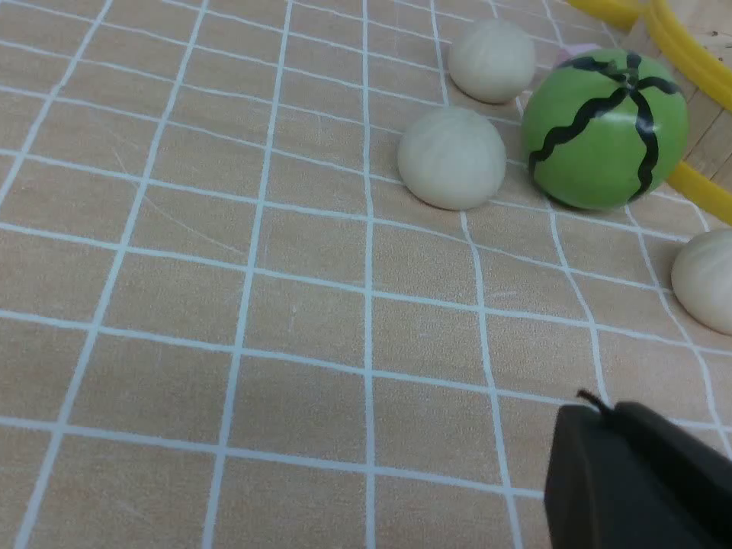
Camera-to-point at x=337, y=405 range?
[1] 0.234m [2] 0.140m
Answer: [1] 0.234m
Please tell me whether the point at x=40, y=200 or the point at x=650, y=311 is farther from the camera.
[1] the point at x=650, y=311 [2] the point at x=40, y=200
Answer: [1] the point at x=650, y=311
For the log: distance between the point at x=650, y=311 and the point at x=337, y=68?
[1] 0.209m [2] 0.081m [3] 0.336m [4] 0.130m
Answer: [1] 0.209m
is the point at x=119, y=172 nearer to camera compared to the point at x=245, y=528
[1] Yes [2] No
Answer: [2] No
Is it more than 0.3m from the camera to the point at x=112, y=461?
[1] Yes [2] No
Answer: [2] No
